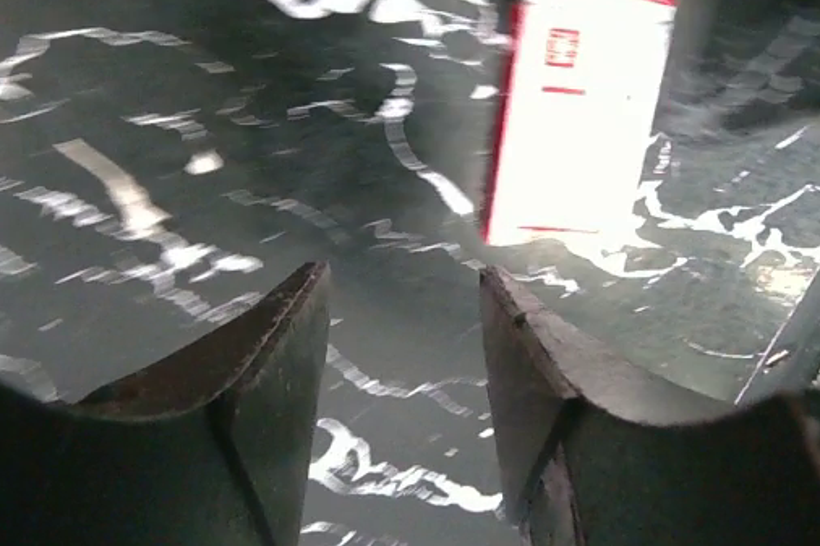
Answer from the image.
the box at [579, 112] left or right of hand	right
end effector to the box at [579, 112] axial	0.047 m
